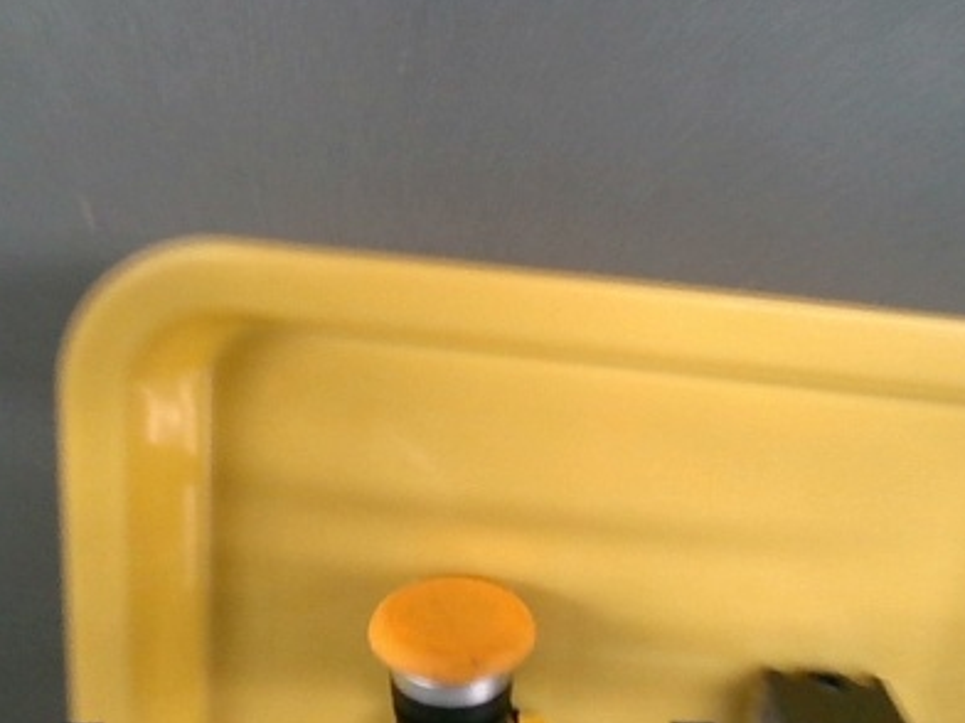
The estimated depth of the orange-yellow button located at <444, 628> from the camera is 9 inches.
